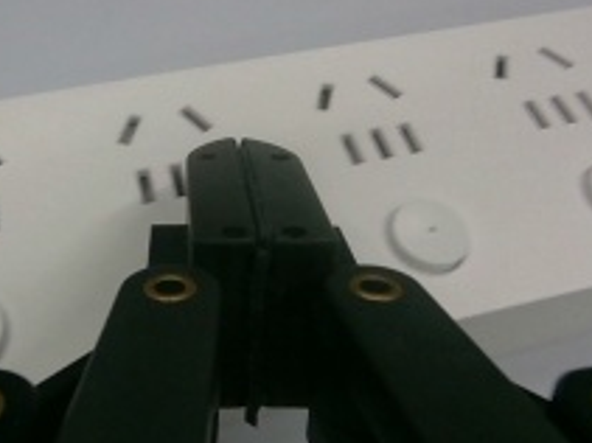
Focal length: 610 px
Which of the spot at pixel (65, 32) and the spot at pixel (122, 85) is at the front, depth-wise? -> The spot at pixel (122, 85).
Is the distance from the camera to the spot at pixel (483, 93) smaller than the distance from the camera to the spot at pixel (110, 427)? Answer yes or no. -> No.
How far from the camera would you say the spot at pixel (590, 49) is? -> 15.3 centimeters.
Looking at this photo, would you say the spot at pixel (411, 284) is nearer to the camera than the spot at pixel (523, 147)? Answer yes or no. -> Yes.
